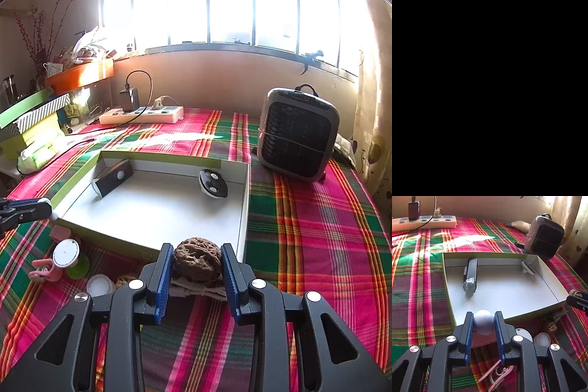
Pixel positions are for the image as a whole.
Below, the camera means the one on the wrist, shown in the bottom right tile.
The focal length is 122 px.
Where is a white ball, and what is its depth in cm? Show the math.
Pixel: (483, 321)
Opposite edges: (484, 309), (484, 334)
Span in pixels = 334 - 309 = 25 px
Physical span ≈ 2.4 cm
Distance = focal length * physical span / span in pixels = 122 * 2.4 / 25 = 11.7 cm
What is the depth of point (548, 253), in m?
0.349
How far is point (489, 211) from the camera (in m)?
0.542
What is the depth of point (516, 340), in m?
0.073
